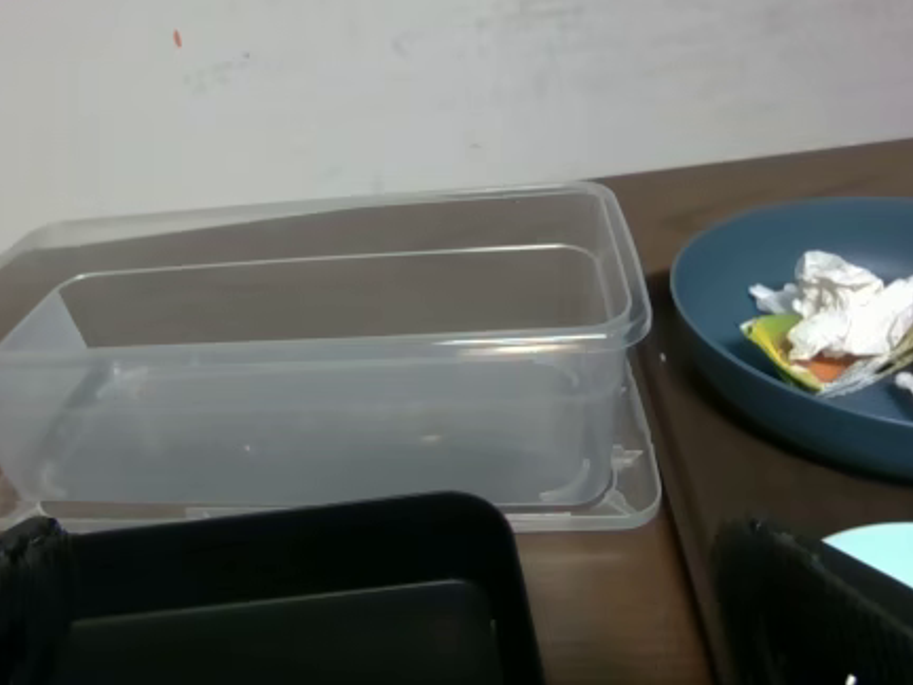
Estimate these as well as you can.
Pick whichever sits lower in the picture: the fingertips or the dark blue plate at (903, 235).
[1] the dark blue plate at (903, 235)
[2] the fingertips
[2] the fingertips
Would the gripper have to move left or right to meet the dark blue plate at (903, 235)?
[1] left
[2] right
[2] right
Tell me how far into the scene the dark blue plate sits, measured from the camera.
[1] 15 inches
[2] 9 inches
[1] 15 inches
